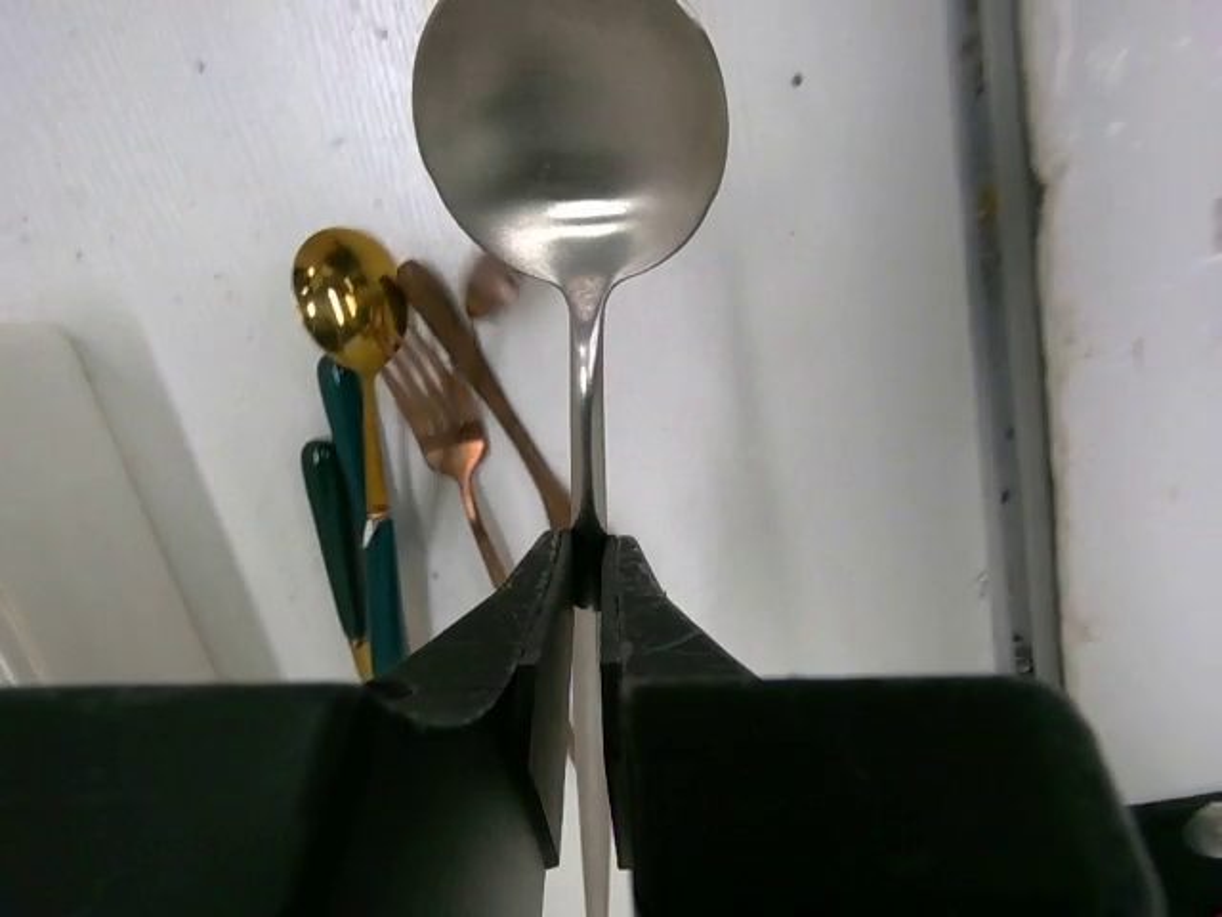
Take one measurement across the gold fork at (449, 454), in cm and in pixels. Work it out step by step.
Actual size ≈ 2.5 cm
Opposite edges: (428, 465), (486, 435)
Size in the image = √((486 - 428)² + (465 - 435)²) = 65 px
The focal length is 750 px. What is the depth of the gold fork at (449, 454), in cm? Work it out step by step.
Distance from the camera = focal length · actual size / size in the image = 750 · 2.5 / 65 = 28.8 cm
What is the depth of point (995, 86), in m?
0.234
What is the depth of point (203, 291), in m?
0.269
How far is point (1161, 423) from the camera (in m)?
0.262
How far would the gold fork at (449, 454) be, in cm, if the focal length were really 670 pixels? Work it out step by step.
Distance from the camera = focal length · actual size / size in the image = 670 · 2.5 / 65 = 25.8 cm
